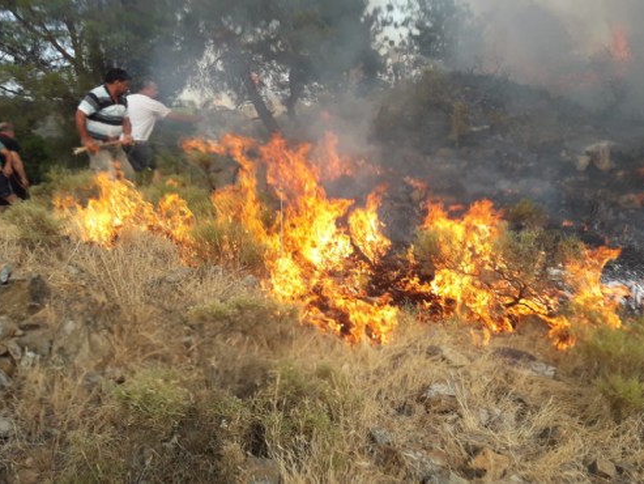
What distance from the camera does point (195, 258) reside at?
509 centimetres

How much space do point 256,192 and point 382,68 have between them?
26.6 feet

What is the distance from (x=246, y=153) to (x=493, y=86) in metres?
8.27

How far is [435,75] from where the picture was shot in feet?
44.2

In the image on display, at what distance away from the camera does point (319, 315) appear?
14.3ft

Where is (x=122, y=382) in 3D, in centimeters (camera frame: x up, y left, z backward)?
(-90, 128, -310)

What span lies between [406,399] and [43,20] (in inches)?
423

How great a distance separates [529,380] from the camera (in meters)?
3.58

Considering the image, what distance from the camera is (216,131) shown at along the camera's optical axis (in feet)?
51.9

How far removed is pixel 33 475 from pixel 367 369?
2.09 m

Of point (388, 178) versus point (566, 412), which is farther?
point (388, 178)

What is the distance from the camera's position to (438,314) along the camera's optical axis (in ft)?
15.4

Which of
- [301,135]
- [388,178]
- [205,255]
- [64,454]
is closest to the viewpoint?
[64,454]

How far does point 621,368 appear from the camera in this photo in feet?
11.3

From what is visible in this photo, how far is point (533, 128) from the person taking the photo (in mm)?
11906

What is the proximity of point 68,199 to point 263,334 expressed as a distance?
4352 millimetres

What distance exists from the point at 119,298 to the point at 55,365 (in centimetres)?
76

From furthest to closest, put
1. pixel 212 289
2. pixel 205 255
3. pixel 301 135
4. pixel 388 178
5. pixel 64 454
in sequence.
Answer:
pixel 301 135, pixel 388 178, pixel 205 255, pixel 212 289, pixel 64 454

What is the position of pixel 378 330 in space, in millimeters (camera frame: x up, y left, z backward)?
(-793, -509, -4236)

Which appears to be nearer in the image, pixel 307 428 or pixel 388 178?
pixel 307 428

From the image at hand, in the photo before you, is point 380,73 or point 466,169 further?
point 380,73

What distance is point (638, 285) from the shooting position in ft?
18.6

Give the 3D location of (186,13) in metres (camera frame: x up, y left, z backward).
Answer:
(5.13, 3.04, -10.78)
